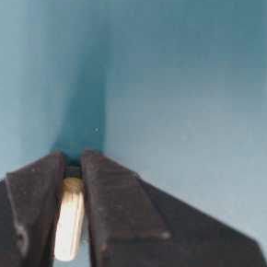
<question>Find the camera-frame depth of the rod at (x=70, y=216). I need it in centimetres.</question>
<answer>17.3 centimetres</answer>
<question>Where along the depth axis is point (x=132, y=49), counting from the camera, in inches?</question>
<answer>6.6 inches</answer>
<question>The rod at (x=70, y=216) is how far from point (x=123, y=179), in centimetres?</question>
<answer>5.1 centimetres</answer>
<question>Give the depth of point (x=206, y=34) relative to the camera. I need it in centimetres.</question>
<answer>16.7 centimetres</answer>
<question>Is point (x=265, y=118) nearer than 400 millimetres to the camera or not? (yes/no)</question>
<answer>Yes</answer>
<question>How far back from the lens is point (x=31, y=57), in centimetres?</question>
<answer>16.7 centimetres</answer>
